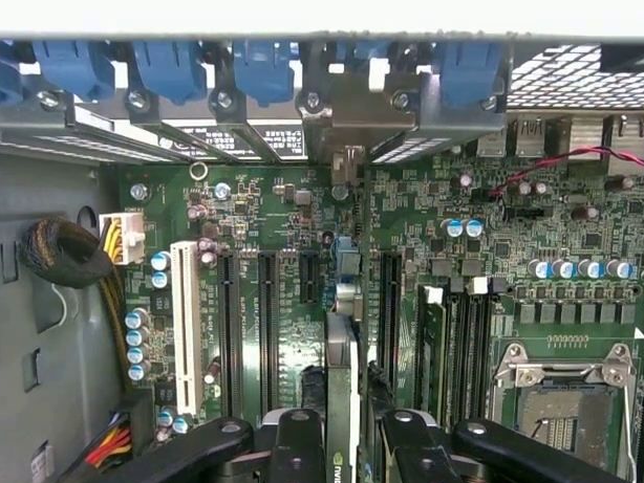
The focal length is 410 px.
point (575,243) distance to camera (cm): 21.1
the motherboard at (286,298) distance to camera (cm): 21.1
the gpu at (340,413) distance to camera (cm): 14.0
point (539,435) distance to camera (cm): 21.9
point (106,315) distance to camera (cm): 20.5
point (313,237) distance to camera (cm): 20.8
